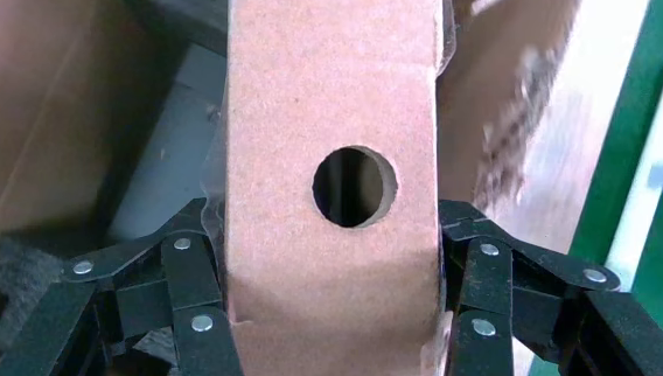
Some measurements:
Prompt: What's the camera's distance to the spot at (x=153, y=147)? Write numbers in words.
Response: Forty-eight centimetres.

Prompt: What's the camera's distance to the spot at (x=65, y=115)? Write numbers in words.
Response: Forty centimetres.

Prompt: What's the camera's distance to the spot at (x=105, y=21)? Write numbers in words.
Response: Forty centimetres.

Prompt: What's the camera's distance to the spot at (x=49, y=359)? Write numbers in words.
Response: Eight centimetres.

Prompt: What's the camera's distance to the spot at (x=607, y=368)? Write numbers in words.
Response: Ten centimetres.

